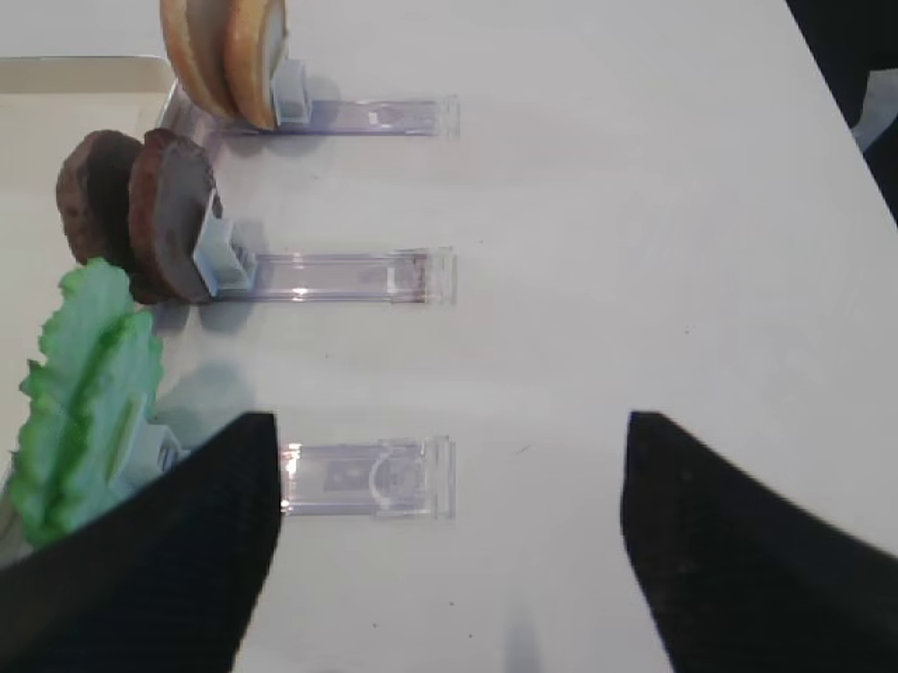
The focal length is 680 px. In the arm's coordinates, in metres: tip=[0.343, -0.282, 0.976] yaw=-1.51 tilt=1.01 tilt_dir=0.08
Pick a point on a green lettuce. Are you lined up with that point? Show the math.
Green lettuce: at (84, 394)
Going straight down, the gripper lands at: (465, 665)
Gap right in the picture ~ -0.135 m
Gap up in the picture ~ 0.072 m
Picture right, in the arm's axes = (cos(yaw), sin(yaw)) = (cos(-1.51), sin(-1.51)) = (0.061, -0.998)
Picture up, in the arm's axes = (-sin(yaw), cos(yaw)) = (0.998, 0.061)
Move = gap right * picture right + gap up * picture up = -0.135 * (0.061, -0.998) + 0.072 * (0.998, 0.061) = (0.064, 0.139) m
Target = tip + move = (0.343, -0.282) + (0.064, 0.139) = (0.407, -0.143) m
Distance to move = sqrt(0.064**2 + 0.139**2) = 0.153 m
Lined up (within 0.02 m)? 0.153 >= 0.02, so no
